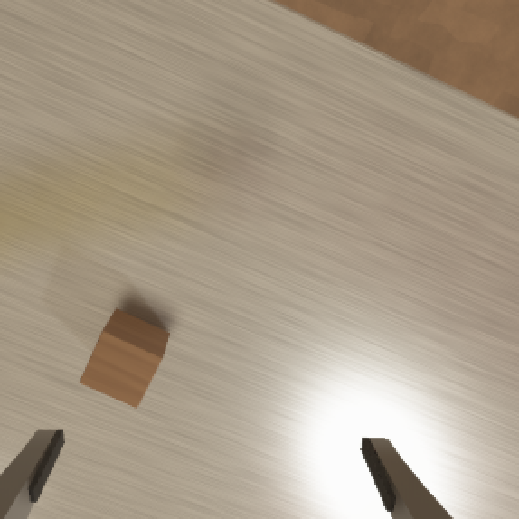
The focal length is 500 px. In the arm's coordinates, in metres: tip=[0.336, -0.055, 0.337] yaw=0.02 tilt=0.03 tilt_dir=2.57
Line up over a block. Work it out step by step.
Block: pixel (125, 358)
Where the gripper would land: (224, 227)
Gap right in the picture ≈ -0.071 m
Gap up in the picture ≈ -0.091 m
Picture right, in the arm's axes = (cos(yaw), sin(yaw)) = (cos(0.02), sin(0.02)) = (1.000, 0.020)
Picture up, in the arm's axes = (-sin(yaw), cos(yaw)) = (-0.020, 1.000)
Move = gap right * picture right + gap up * picture up = -0.071 * (1.000, 0.020) + (-0.091) * (-0.020, 1.000) = (-0.069, -0.092) m
New position = tip + move = (0.336, -0.055) + (-0.069, -0.092) = (0.267, -0.147) m
Distance to move = sqrt((-0.069)^2 + (-0.092)^2) = 0.115 m
Lined up already (within 0.02 m)? 0.115 >= 0.02, so no
